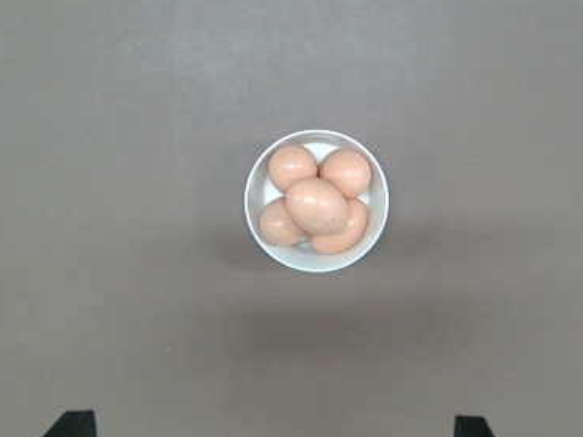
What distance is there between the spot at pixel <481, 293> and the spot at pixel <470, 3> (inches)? 10.3
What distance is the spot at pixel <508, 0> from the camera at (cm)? 51.4
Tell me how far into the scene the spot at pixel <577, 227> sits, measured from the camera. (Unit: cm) 54.5
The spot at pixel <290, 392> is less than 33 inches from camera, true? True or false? True.
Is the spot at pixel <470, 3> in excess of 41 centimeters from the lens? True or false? True.
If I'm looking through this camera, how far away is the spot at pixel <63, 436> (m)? 0.137
